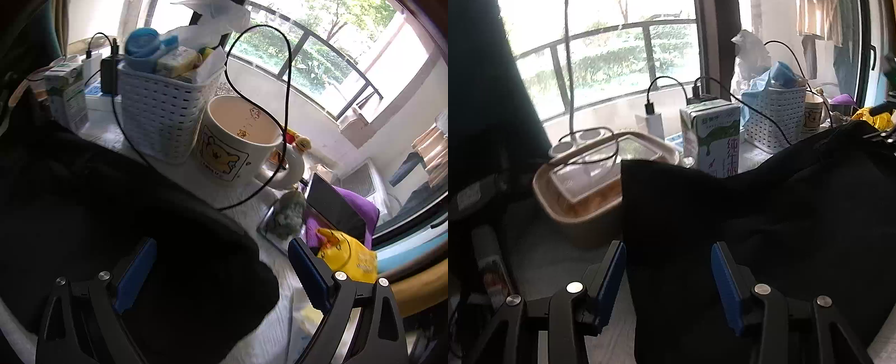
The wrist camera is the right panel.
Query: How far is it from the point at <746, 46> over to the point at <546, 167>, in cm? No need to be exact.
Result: 38
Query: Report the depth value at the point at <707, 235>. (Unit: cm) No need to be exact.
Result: 20
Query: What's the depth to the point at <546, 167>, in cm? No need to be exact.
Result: 22
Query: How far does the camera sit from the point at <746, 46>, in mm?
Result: 327
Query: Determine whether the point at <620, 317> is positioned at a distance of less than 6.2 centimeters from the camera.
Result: no
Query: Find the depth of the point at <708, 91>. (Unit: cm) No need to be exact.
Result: 43
